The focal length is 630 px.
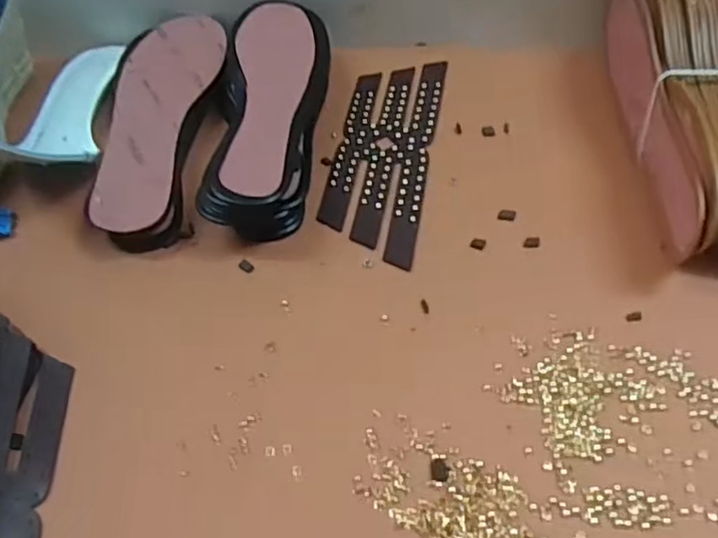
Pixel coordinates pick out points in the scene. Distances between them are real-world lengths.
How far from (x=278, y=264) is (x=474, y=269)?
0.126 m

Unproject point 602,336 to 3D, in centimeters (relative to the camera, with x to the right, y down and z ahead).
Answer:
(14.1, 4.0, 38.0)

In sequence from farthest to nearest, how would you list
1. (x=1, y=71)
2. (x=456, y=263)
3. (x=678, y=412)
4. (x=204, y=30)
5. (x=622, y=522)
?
(x=204, y=30) → (x=1, y=71) → (x=456, y=263) → (x=678, y=412) → (x=622, y=522)

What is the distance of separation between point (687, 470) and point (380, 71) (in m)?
0.369

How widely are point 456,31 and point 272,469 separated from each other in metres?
0.404

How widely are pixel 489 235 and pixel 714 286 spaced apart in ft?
0.439

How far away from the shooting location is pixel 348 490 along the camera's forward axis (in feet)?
1.052

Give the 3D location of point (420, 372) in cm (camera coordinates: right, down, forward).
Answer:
(3.5, 6.0, 36.7)

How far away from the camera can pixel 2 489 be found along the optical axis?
1.019 feet

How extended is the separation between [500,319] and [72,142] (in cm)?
35.0

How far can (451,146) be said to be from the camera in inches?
18.93

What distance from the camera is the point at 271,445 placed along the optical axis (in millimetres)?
335

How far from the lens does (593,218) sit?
1.440 feet

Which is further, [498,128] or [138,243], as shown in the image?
[498,128]

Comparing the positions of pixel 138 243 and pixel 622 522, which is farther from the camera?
pixel 138 243

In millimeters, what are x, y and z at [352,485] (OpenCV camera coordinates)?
(-4, 112, 322)

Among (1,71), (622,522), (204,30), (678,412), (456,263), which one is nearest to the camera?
(622,522)

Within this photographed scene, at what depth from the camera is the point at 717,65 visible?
441 mm

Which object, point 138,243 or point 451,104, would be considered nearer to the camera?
point 138,243

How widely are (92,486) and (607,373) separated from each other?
0.942ft

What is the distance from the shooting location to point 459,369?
0.366 meters

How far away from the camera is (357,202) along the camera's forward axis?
1.458ft

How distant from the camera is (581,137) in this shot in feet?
1.612
